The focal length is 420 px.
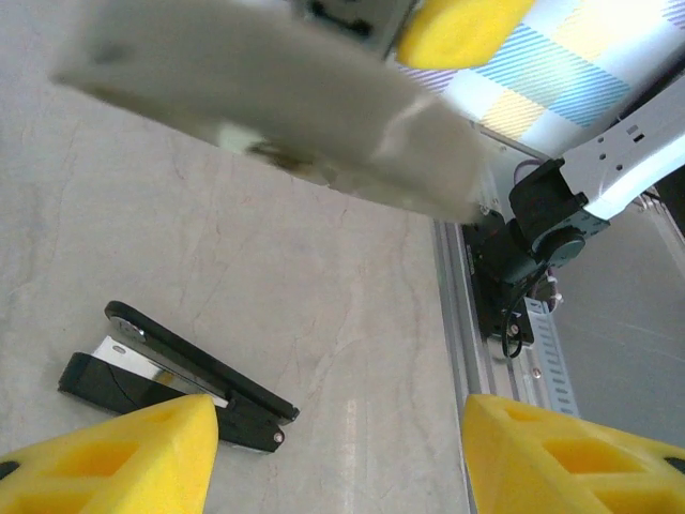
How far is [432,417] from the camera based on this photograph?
0.378 meters

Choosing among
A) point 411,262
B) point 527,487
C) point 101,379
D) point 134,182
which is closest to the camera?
point 527,487

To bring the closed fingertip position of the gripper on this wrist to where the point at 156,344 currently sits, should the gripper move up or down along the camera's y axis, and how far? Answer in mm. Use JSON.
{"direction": "down", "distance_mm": 24}

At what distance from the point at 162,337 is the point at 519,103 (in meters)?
0.662

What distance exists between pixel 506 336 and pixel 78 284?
41.3 centimetres

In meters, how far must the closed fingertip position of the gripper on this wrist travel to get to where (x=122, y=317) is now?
0.237

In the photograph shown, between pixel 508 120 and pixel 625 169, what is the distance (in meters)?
0.392

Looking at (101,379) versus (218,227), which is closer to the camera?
(101,379)

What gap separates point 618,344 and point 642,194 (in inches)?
18.77

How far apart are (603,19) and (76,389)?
747mm

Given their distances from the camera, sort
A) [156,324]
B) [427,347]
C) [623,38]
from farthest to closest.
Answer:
[623,38] > [427,347] > [156,324]

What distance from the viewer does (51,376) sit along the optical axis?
27.3 cm

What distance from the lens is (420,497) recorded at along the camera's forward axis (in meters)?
0.333

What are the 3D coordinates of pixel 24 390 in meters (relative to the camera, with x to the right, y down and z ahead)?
(-0.197, 0.083, 0.262)

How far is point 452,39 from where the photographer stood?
0.279ft

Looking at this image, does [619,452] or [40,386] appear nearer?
[619,452]

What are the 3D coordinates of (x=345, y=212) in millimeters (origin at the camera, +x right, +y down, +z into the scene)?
(10, -51, 471)

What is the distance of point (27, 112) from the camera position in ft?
1.209

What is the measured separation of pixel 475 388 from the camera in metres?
0.416

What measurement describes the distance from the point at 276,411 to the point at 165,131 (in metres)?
0.299

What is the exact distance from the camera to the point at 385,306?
0.423 m

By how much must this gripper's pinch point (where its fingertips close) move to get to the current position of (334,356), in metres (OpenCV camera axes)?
(-0.003, 0.050, 0.276)

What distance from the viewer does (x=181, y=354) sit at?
28.6 centimetres

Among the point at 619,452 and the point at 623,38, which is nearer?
the point at 619,452

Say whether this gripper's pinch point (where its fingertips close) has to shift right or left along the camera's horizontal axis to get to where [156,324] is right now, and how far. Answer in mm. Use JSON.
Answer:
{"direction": "left", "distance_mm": 123}

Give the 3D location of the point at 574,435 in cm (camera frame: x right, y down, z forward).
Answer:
(4.0, 3.0, 7.0)

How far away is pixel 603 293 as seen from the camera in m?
0.603
